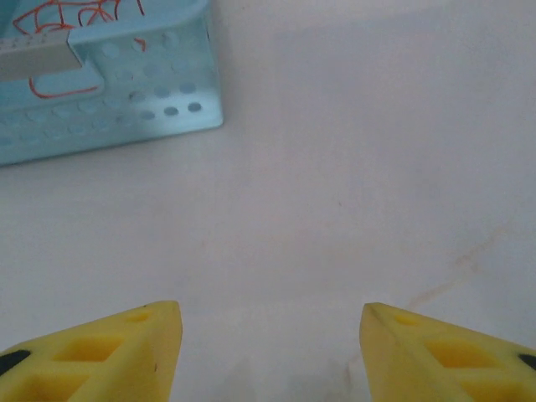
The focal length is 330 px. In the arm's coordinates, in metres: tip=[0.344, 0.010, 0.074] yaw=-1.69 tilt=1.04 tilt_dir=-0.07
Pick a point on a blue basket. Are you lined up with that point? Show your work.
Blue basket: pixel (144, 83)
Going straight down, the gripper lands at: (281, 352)
Error right in the picture ≈ -0.068 m
Error up in the picture ≈ 0.126 m
Picture right, in the arm's axes = (cos(yaw), sin(yaw)) = (cos(-1.69), sin(-1.69)) = (-0.119, -0.993)
Picture up, in the arm's axes = (-sin(yaw), cos(yaw)) = (0.993, -0.119)
Move = error right × picture right + error up × picture up = -0.068 × (-0.119, -0.993) + 0.126 × (0.993, -0.119) = (0.133, 0.053) m
New position = tip + move = (0.344, 0.010) + (0.133, 0.053) = (0.477, 0.063) m
Length of the move = √(0.133² + 0.053²) = 0.143 m
Lined up (within 0.02 m)? 0.143 ≥ 0.02, so no
